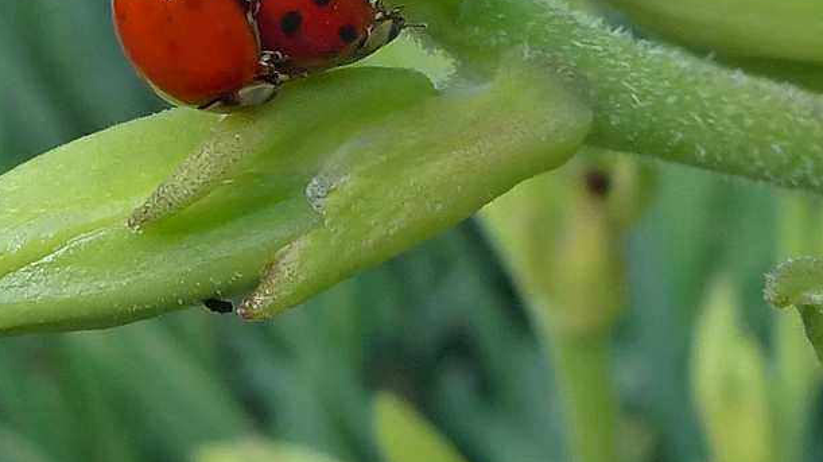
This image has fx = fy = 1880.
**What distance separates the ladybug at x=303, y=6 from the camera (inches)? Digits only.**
2.7

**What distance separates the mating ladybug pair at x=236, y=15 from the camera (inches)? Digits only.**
2.8

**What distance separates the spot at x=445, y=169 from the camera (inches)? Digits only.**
2.6

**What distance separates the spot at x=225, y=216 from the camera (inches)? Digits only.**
2.6

